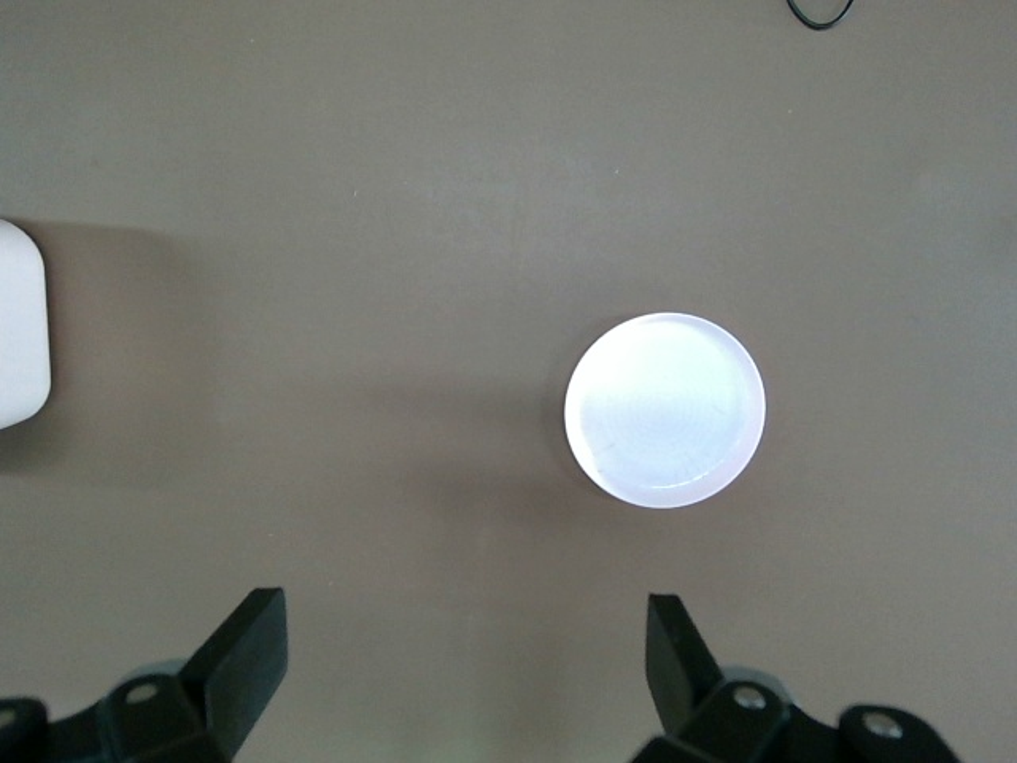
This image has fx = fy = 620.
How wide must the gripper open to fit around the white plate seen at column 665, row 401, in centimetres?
approximately 18.5 centimetres
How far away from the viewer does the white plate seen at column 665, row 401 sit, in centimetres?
approximately 57.8 centimetres
